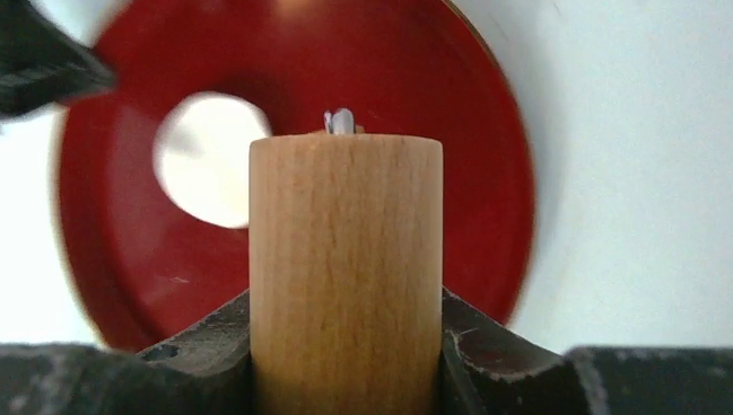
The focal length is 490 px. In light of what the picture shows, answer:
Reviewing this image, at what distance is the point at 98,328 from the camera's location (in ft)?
1.10

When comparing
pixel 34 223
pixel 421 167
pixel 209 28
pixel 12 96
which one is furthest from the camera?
pixel 34 223

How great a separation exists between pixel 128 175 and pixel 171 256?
6.4 cm

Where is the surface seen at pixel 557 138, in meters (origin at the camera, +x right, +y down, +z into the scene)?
(0.102, -0.037, 0.263)

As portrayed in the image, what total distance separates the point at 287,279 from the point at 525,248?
0.21 metres

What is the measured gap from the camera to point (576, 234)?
0.27 metres

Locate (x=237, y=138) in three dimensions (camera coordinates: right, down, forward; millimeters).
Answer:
(-80, -43, 297)

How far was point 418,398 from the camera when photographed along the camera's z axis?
0.259ft

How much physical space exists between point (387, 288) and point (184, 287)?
0.28 metres

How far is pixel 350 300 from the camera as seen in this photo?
7.5 cm

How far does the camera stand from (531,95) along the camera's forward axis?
0.864 feet

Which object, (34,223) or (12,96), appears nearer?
(12,96)

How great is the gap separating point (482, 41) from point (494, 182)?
0.07 metres

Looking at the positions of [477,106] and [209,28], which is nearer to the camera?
[477,106]

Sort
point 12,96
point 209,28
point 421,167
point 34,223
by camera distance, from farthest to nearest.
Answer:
point 34,223, point 209,28, point 12,96, point 421,167

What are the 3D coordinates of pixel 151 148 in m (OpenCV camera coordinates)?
(-0.145, -0.040, 0.322)

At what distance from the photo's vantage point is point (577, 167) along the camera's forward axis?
26.2 centimetres

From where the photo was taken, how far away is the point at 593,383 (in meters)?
0.04

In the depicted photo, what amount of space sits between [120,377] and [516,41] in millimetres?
265

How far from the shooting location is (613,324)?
0.27 meters

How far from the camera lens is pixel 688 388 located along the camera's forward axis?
0.110 feet

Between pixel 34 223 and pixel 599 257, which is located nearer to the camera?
pixel 599 257

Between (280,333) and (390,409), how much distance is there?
21mm
